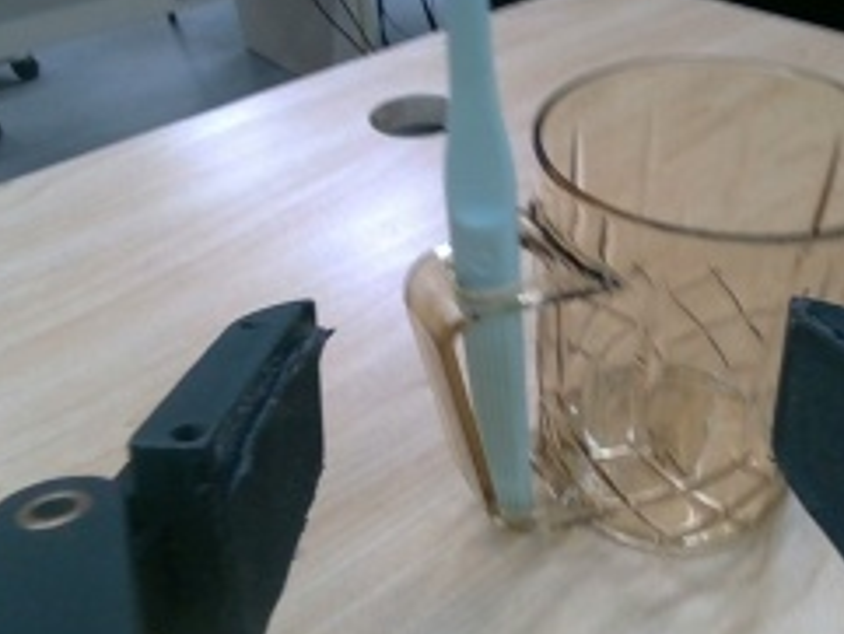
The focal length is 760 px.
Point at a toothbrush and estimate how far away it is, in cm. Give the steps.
Pixel: (492, 362)
Opposite edges: (450, 208), (516, 204)
Apparent size = √((516 − 450)² + (208 − 204)²) = 66 px
Real size ≈ 1.2 cm
Distance from the camera = focal length × real size ÷ apparent size = 760 × 1.2 ÷ 66 = 13.8 cm
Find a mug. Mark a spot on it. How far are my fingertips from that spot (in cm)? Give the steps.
Where the fingertips would meet: pixel (534, 358), depth ≈ 11.4 cm
Mug: pixel (730, 183), depth ≈ 20.0 cm
Ahead = object depth − fingertip depth = 20.0 − 11.4 = 8.6 cm
Right of the fingertips ≈ 5.9 cm
Down from the fingertips ≈ -4.0 cm
Distance = √(ahead² + right² + down²) = √(8.6² + 5.9² + (-4.0)²) = 11.2 cm
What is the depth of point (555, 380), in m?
0.172
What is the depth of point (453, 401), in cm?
16.0
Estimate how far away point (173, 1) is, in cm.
137.1
